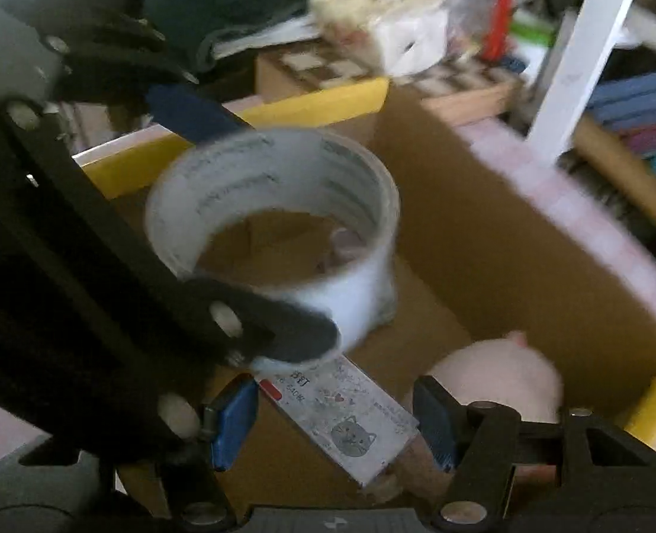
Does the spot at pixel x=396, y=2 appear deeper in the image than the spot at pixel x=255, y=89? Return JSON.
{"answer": false}
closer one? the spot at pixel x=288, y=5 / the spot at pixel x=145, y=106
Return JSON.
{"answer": "spot at pixel x=145, y=106"}
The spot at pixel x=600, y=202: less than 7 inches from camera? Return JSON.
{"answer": false}
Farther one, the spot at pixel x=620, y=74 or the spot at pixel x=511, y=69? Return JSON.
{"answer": "spot at pixel x=511, y=69"}
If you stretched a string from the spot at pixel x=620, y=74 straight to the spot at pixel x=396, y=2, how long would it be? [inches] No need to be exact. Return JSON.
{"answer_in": 11}
